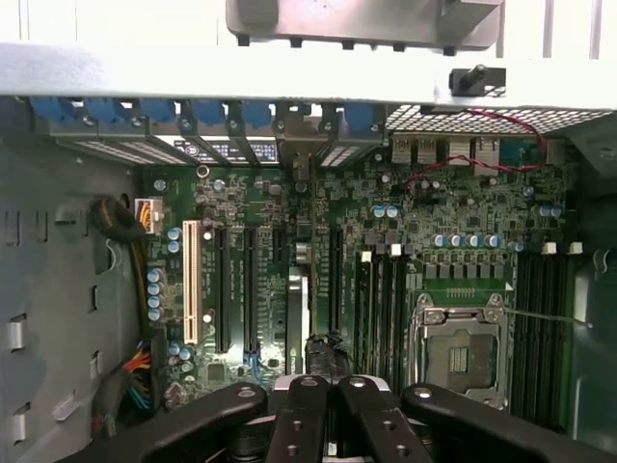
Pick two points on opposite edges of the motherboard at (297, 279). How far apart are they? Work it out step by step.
Real span: about 27.1 cm
Edges: (149, 280), (516, 278)
Apparent span = sqrt((516 - 149)^2 + (280 - 278)^2) = 367 px
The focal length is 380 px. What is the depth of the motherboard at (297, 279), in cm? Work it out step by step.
Depth = focal length * real span / apparent span = 380 * 27.1 / 367 = 28.1 cm
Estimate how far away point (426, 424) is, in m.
0.096
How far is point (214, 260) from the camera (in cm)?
27.4
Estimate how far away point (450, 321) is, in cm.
28.2
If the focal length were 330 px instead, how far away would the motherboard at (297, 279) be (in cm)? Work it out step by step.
Depth = focal length * real span / apparent span = 330 * 27.1 / 367 = 24.4 cm
